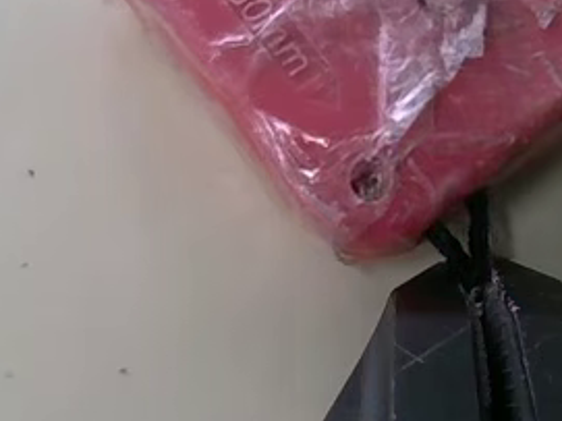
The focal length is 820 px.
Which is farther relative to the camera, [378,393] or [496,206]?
[496,206]

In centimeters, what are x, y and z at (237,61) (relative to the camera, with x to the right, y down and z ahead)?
(-0.5, -1.7, 9.7)

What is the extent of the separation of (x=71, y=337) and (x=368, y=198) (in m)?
0.040

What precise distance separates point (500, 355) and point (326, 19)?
0.146ft

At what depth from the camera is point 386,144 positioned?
0.092 meters

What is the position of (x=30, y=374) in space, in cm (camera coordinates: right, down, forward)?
(-2.9, 1.9, 10.1)

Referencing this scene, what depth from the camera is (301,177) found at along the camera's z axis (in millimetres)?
93

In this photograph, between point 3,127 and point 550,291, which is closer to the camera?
point 550,291

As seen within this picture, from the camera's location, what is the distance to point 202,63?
0.325ft

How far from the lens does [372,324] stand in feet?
0.320

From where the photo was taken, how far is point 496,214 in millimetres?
101

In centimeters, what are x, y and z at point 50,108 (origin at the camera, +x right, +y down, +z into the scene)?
(-3.0, -1.3, 11.2)

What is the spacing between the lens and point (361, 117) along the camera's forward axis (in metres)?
0.093

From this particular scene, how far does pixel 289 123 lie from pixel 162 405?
3.6 centimetres

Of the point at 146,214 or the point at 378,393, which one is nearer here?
the point at 378,393

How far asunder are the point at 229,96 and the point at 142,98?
0.018m

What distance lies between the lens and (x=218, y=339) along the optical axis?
0.327 feet

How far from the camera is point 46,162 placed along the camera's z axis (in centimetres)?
11.0

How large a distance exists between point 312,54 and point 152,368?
0.042m

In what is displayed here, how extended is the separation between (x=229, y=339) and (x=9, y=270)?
2.9 centimetres

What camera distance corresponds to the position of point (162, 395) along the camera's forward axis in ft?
0.323
